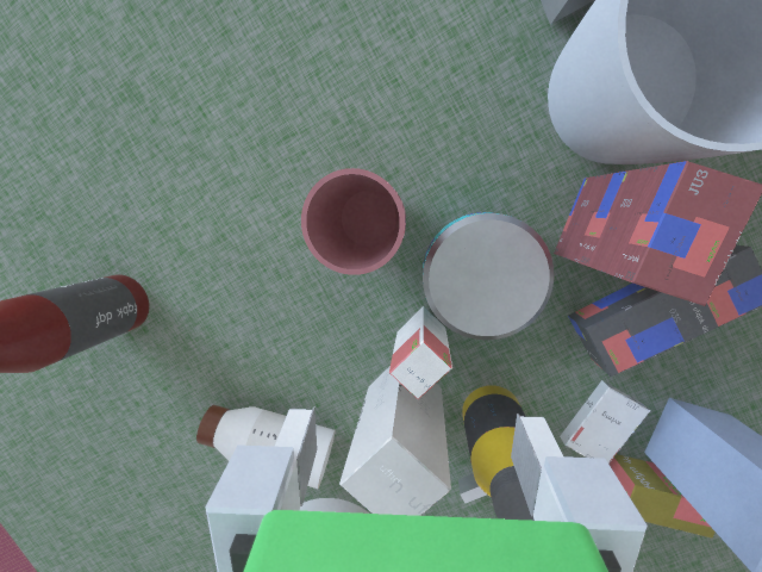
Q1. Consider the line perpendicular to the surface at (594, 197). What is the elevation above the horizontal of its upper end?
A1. 0 degrees

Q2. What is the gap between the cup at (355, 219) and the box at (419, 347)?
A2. 47 millimeters

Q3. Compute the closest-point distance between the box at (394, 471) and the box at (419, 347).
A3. 9 millimeters

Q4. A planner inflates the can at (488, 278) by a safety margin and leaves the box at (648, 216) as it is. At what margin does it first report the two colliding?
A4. 10 millimeters

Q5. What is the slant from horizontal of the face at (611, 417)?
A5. 0 degrees

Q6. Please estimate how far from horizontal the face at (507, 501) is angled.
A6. 0 degrees

